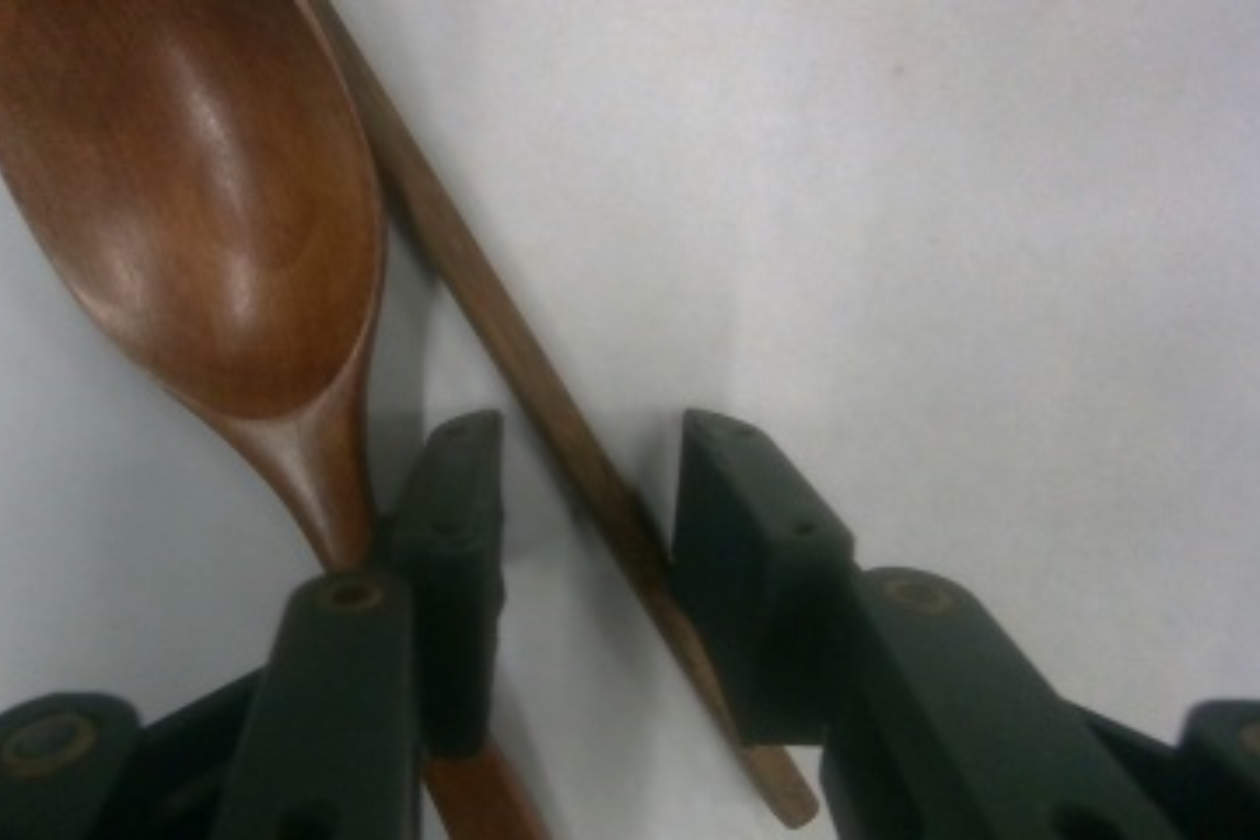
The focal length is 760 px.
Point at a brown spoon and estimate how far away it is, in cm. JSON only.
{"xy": [173, 127], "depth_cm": 8.2}
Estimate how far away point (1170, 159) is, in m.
0.101
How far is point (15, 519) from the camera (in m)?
0.109
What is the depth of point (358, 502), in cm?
9.8
